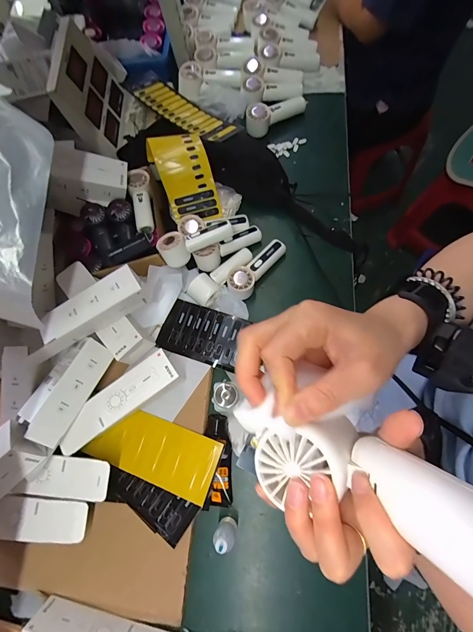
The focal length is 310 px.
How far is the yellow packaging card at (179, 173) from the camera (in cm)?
69.4
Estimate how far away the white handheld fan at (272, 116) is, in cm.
77.9
